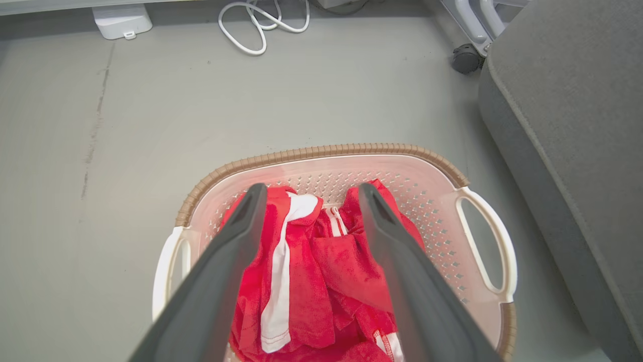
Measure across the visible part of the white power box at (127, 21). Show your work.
Actual span ≈ 9.4 cm
Edges: (96, 24), (150, 20)
Span in the image = sqrt((150 - 96)^2 + (24 - 20)^2) = 54 px
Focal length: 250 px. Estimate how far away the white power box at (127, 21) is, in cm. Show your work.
Distance from the camera = focal length * actual span / span in the image = 250 * 9.4 / 54 = 43.5 cm
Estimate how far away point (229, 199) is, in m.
0.25
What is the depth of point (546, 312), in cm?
37.4
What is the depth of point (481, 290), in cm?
24.2
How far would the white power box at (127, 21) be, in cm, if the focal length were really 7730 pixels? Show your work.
Distance from the camera = focal length * actual span / span in the image = 7730 * 9.4 / 54 = 1345.6 cm
